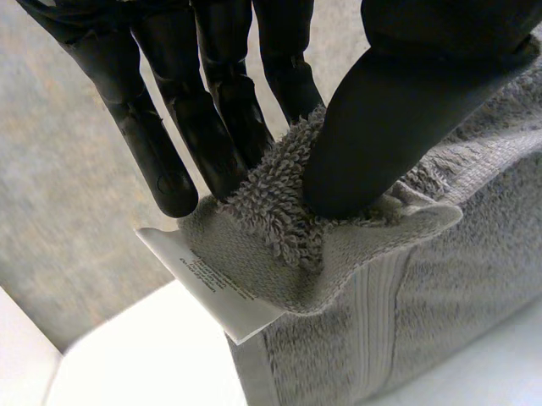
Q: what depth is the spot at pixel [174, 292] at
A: 67.3 cm
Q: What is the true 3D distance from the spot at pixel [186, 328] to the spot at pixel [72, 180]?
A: 35.8 cm
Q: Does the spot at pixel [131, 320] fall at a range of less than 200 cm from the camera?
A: yes
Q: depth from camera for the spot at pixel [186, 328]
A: 53.2 cm
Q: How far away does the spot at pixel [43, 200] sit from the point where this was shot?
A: 61.6 cm
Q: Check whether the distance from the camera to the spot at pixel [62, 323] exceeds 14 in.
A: yes
